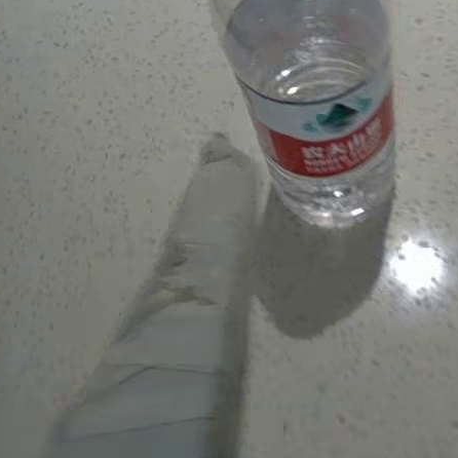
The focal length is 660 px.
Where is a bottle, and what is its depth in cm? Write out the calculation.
Pixel: (310, 87)
Endpoints: (221, 43), (391, 34)
Span in the image = √((391 - 221)² + (43 - 34)²) = 170 px
Actual span ≈ 6.2 cm
Depth = focal length · actual span / span in the image = 660 · 6.2 / 170 = 24.1 cm
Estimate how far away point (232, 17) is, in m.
0.225
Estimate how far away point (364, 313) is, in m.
0.330
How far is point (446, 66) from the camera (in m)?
0.382
